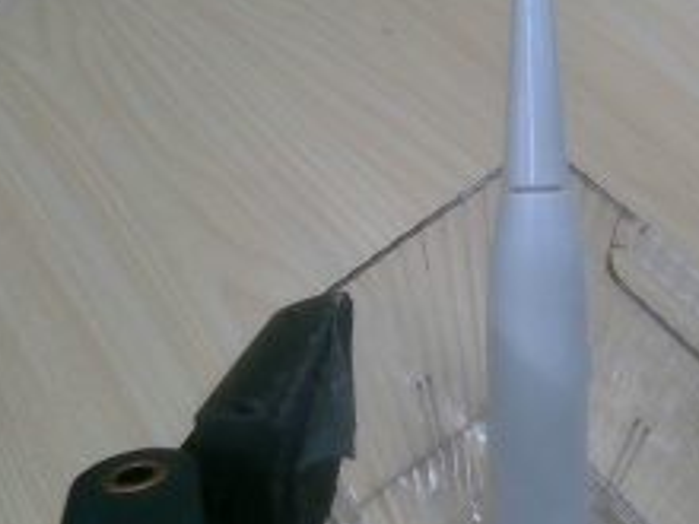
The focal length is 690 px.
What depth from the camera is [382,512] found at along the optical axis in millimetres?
231

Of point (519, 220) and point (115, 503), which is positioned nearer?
point (115, 503)

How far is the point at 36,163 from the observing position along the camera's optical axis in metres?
0.365

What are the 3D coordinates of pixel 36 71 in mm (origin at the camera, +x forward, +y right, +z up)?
(410, -165, 102)

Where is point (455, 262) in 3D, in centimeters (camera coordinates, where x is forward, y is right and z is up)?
(17.3, 2.7, 0.0)

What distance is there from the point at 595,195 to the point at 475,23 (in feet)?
0.862

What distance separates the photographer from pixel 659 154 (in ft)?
1.008

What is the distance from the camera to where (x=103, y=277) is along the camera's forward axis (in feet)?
1.037

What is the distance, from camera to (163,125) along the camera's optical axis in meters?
0.369

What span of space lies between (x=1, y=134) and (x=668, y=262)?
346mm

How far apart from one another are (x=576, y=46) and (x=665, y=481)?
247 millimetres

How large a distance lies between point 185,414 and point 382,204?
122mm

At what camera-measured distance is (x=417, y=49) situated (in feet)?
1.235

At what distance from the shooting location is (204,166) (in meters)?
0.347

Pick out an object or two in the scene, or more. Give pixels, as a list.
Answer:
- toothbrush (535, 328)

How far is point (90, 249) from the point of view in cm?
32.6

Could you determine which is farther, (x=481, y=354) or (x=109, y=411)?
(x=109, y=411)

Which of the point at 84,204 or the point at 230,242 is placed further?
the point at 84,204
